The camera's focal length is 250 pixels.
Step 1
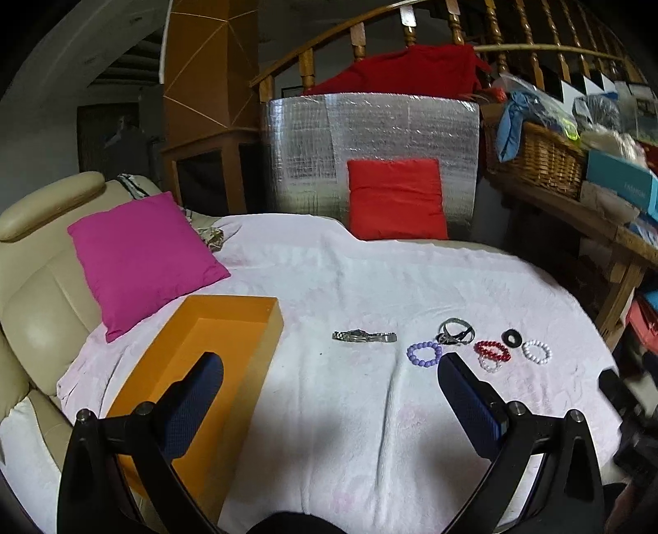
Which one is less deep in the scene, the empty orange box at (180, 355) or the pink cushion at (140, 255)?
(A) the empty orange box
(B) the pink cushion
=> (A)
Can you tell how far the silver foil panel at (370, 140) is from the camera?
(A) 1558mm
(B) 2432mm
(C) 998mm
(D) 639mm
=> (C)
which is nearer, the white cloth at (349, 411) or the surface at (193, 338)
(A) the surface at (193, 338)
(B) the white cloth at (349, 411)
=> (B)
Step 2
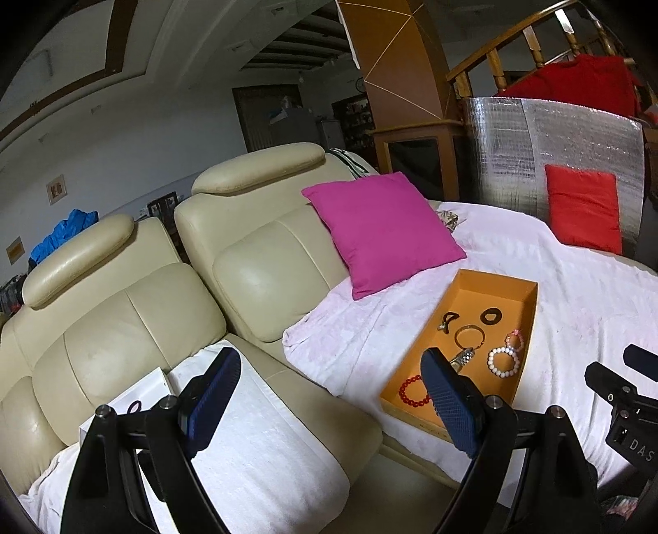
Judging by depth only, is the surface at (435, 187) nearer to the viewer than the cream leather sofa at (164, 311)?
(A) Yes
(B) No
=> (B)
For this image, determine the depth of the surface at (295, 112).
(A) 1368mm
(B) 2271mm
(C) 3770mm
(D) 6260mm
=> (C)
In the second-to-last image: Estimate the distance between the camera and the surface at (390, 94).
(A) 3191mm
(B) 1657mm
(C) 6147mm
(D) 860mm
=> (D)
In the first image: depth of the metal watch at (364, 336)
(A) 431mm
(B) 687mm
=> (A)
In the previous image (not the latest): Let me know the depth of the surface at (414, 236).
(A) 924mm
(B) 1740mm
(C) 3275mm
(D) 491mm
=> (A)
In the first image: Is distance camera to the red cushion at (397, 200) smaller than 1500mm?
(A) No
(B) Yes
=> (B)
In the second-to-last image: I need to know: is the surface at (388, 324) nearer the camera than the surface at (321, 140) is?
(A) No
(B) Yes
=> (B)
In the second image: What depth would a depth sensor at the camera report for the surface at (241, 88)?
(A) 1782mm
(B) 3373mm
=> (B)
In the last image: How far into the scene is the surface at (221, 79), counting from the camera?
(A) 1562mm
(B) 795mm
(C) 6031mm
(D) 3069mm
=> (D)
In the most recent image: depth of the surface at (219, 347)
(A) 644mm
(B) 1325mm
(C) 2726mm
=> (A)
